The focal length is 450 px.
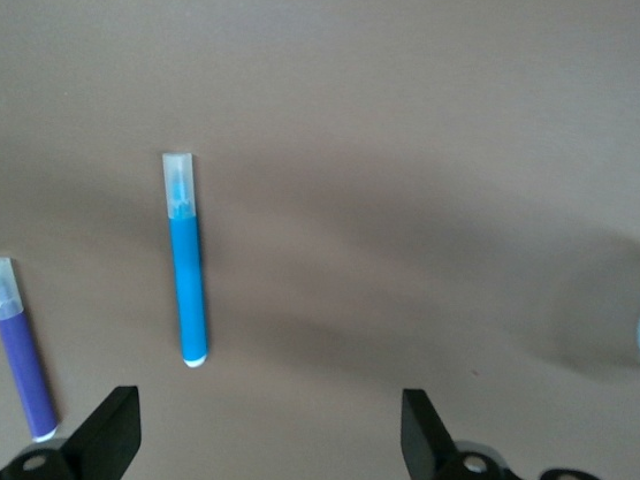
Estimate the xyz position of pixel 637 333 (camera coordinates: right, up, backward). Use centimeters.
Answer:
(20.1, -5.9, -28.7)

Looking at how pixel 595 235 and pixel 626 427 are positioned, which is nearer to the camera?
pixel 595 235

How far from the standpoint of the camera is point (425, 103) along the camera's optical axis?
9.30 inches

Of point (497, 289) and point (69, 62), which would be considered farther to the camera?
point (497, 289)

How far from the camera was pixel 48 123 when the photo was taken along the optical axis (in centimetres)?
23.5

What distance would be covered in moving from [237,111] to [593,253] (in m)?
0.22

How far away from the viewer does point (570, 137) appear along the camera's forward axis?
244 millimetres

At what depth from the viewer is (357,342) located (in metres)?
0.28

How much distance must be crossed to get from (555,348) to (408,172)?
154 mm

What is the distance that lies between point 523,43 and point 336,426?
25.9cm

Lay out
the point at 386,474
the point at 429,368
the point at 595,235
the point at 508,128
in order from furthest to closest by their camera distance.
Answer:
the point at 386,474 → the point at 429,368 → the point at 595,235 → the point at 508,128

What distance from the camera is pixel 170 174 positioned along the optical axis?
240 mm

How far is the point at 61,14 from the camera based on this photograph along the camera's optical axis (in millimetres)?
217

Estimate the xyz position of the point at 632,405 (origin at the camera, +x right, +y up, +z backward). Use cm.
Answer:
(21.1, -11.2, -30.6)

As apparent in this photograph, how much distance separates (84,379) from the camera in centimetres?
29.0

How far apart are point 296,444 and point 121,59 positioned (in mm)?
267

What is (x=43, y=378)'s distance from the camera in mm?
288

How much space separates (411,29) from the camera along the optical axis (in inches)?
8.83

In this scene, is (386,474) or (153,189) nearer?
(153,189)

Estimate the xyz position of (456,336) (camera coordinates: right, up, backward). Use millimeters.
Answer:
(86, -61, -285)

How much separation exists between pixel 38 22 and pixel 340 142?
0.17m

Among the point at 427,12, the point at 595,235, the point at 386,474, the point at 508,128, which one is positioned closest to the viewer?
the point at 427,12

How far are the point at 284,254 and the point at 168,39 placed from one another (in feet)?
0.43
